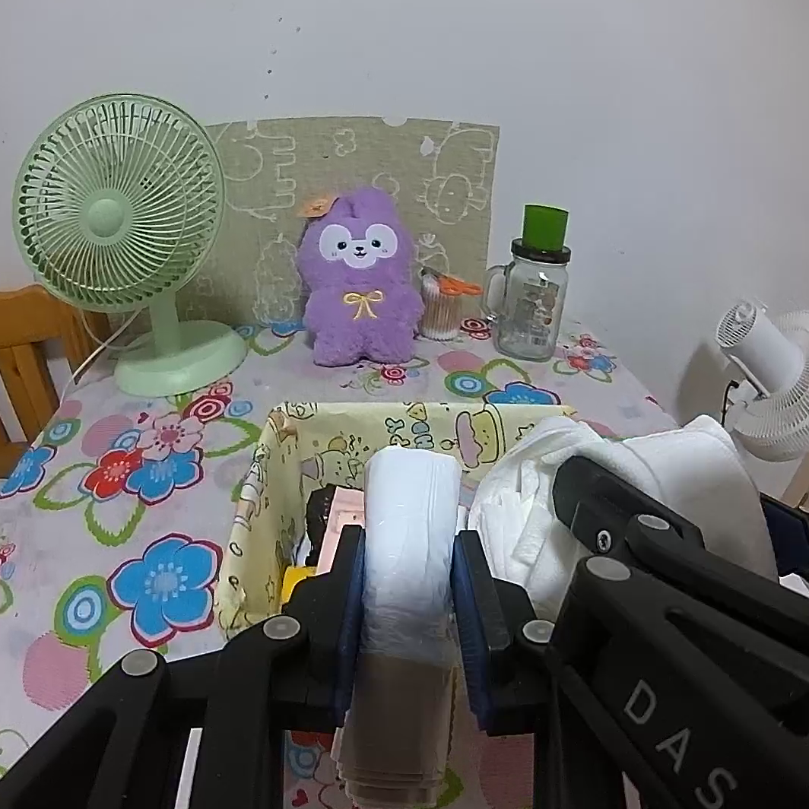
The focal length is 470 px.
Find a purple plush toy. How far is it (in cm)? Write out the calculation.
Location: (356, 252)
Edges: (307, 285), (411, 271)
Size in the image = sqrt((411 - 307)**2 + (285 - 271)**2) = 105 px
True size ~ 12.1 cm
Distance from the camera = focal length * true size / size in the image = 470 * 12.1 / 105 = 54.2 cm
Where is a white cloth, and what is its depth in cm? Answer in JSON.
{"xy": [690, 469], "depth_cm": 10.2}
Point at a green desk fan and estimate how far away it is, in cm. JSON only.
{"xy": [119, 187], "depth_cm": 30.5}
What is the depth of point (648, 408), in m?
0.48
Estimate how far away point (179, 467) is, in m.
0.37
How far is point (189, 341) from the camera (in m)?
0.53
